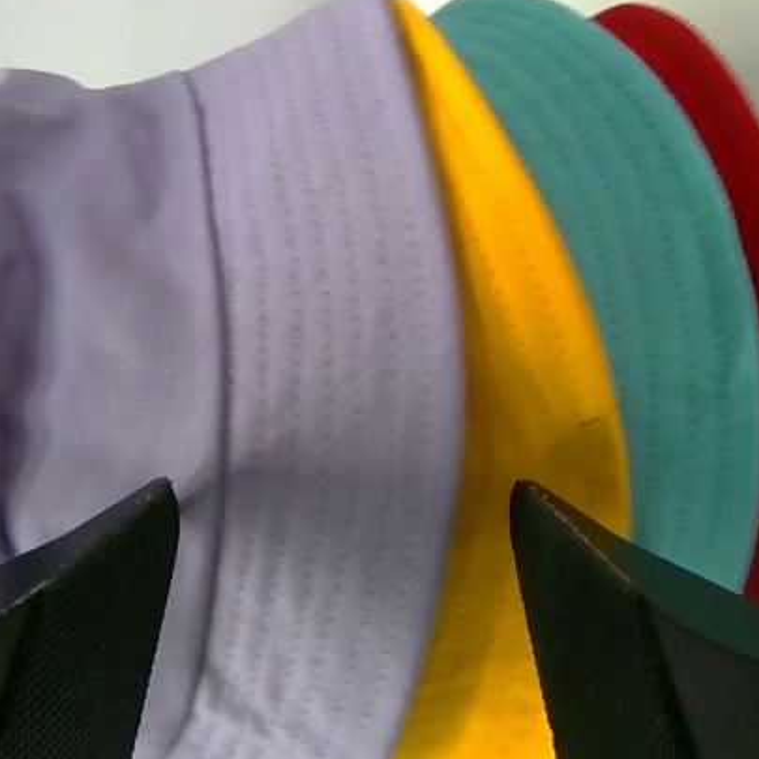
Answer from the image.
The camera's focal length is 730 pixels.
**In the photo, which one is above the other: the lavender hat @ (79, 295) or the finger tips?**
The lavender hat @ (79, 295) appears above the finger tips in the photo.

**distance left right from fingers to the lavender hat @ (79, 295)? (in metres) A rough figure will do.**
For the lavender hat @ (79, 295): 0.05 m to the left.

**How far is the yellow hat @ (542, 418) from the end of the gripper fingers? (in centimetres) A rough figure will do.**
Around 4 cm, I'd say.

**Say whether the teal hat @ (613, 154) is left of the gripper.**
no

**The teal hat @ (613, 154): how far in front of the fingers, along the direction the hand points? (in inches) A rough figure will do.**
The teal hat @ (613, 154) is 2 in ahead.

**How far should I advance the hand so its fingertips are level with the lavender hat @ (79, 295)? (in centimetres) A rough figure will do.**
That'd be 3 cm.

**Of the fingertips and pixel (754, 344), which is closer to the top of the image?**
Pixel (754, 344) is nearer the top of the image than the fingertips.

